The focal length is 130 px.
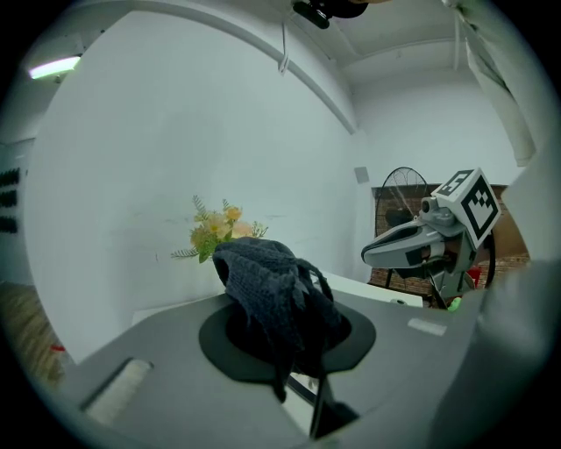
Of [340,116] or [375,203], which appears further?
[375,203]

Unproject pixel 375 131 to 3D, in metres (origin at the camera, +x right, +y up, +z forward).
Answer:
(1.251, 1.226, 1.337)

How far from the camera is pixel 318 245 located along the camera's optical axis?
0.88 metres

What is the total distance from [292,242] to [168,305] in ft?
1.97

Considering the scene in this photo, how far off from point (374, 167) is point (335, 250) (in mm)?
1214

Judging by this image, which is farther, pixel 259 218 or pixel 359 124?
pixel 359 124

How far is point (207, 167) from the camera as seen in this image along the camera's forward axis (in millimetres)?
403

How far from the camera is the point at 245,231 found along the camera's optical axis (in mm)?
288

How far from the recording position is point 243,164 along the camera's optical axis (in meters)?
0.49

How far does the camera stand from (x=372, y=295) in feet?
1.33

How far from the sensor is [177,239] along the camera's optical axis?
350 mm

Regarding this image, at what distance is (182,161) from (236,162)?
0.20 m

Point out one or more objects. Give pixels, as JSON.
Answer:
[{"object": "cloth", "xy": [274, 290]}]

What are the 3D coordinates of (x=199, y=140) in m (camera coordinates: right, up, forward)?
(-0.286, 0.285, 0.372)

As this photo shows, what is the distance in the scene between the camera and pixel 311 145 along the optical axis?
0.81 meters

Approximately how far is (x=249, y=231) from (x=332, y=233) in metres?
0.87

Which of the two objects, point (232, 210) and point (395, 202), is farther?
point (395, 202)

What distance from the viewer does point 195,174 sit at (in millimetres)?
380
